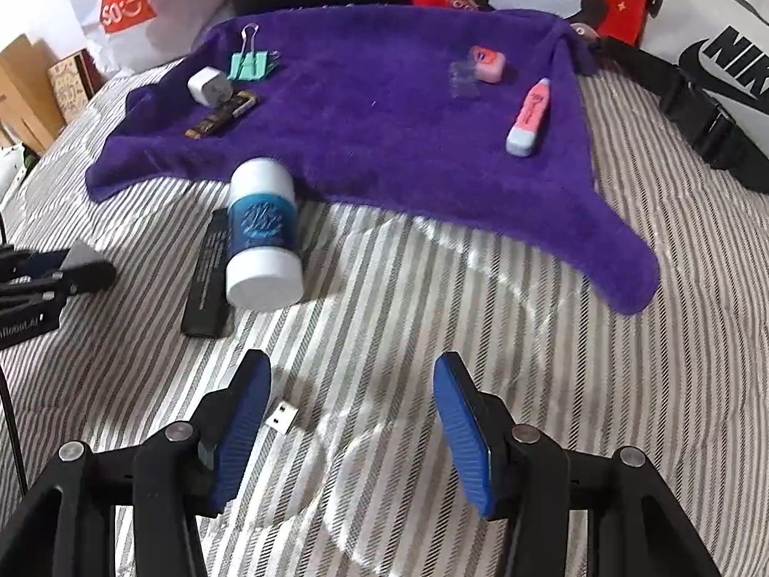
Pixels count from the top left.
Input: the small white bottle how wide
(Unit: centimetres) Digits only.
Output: 3.2
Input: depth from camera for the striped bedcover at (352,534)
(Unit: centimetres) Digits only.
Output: 12.2
